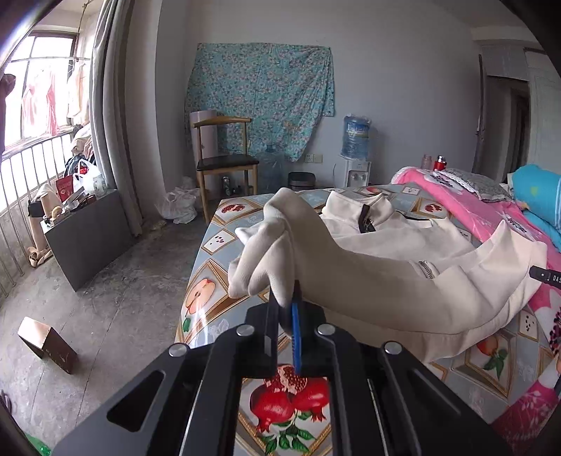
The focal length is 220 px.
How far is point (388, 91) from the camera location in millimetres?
1582

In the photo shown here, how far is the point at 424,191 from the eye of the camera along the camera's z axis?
0.640 metres

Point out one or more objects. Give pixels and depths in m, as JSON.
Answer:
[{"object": "fruit-print table", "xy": [210, 245], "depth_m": 0.425}]

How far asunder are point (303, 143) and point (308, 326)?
1976mm

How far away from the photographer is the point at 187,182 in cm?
162.8

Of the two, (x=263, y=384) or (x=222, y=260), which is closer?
(x=263, y=384)

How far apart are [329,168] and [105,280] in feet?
6.737

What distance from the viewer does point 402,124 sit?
1752 mm

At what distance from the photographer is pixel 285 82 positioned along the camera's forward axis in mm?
1571

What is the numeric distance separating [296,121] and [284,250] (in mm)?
1962

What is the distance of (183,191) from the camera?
1512 millimetres

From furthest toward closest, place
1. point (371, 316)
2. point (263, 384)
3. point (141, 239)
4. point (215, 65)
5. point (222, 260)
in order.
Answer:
1. point (215, 65)
2. point (141, 239)
3. point (222, 260)
4. point (263, 384)
5. point (371, 316)

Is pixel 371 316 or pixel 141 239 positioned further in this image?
pixel 141 239

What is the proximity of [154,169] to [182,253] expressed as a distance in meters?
0.716

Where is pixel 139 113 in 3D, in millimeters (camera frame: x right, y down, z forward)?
(-1004, -871, 1110)

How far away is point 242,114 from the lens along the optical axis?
5.573ft

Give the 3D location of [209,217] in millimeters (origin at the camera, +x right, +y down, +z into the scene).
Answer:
(-490, -129, 1429)

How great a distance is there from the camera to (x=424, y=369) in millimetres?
49
